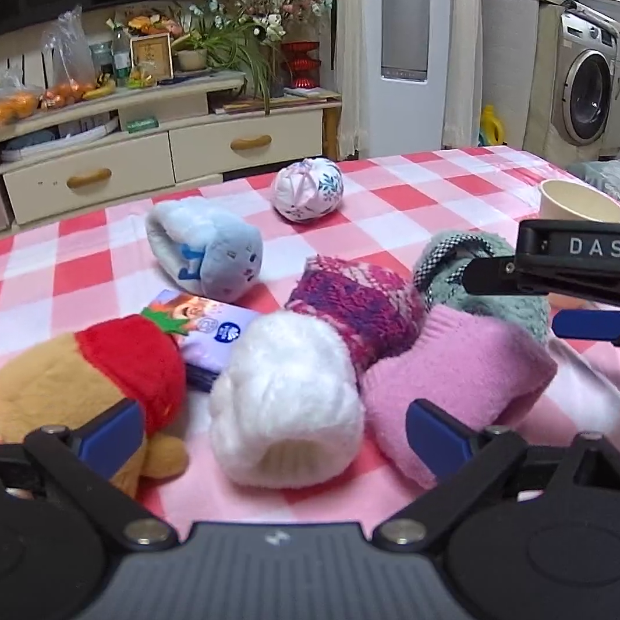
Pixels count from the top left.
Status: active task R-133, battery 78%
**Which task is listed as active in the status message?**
R-133

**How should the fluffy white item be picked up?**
Close the jaws gently around its sides, since it looks soft and will squash easily.

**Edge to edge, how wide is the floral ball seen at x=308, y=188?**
70 mm

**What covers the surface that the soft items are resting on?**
A red and white checked tablecloth

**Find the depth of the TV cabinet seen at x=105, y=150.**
1128 mm

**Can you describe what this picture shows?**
A gripper is held over a table scattered with soft, fuzzy items, a small purple pack and a patterned ball, with a cabinet and a washing machine in the background.

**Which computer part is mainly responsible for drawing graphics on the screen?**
The graphics card (GPU)

